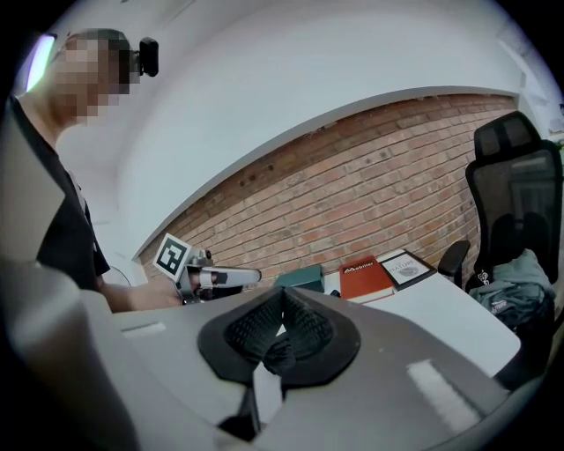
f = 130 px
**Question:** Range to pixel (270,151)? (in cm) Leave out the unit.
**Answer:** 59.7

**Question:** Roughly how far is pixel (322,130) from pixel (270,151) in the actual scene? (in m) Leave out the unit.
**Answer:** 0.280

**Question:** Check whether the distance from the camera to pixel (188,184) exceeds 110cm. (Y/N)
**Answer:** N

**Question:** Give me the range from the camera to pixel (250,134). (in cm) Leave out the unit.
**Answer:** 52.6

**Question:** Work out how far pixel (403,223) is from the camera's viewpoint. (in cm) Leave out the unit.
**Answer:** 51.0

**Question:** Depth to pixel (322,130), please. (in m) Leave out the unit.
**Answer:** 0.563

